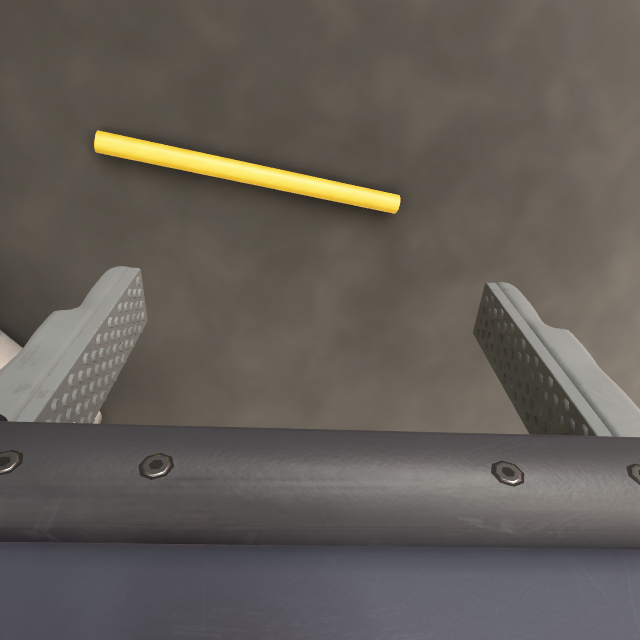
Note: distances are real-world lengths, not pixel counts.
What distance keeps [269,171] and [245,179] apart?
0.01m

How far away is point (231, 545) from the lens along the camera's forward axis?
60 millimetres

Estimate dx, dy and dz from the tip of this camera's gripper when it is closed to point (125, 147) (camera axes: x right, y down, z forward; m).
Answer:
(-0.106, -0.089, 0.109)

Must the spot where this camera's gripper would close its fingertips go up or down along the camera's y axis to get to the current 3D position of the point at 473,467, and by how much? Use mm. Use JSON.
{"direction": "down", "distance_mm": 28}

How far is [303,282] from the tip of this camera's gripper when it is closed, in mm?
176

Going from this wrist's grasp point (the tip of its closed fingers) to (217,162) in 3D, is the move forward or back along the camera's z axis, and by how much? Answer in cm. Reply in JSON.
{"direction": "forward", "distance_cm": 12.1}

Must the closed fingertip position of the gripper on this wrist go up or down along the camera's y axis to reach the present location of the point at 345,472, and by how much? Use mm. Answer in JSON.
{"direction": "down", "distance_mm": 28}

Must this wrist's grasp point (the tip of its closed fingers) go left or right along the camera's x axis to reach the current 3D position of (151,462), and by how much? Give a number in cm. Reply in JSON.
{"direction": "left", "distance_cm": 2.2}

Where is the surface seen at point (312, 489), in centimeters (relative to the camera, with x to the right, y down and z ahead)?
(-0.1, 2.3, 6.7)

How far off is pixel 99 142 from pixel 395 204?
0.17 meters

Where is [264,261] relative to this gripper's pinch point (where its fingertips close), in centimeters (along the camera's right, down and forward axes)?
(-3.5, -3.3, 16.4)

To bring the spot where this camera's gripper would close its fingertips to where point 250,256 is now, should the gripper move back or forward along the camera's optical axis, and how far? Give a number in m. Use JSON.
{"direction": "forward", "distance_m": 0.161}

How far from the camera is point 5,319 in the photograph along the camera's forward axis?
0.32 m

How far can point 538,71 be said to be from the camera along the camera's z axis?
298mm

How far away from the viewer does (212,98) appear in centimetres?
27.9

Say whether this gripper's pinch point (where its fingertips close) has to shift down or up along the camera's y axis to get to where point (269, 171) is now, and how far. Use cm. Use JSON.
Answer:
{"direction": "up", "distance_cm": 8.2}

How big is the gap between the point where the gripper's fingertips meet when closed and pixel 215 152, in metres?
0.17

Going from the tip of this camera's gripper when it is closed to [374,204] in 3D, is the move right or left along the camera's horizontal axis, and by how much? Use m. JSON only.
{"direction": "right", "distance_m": 0.036}

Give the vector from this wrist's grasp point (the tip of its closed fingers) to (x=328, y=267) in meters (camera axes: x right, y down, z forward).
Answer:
(0.008, -0.030, 0.172)
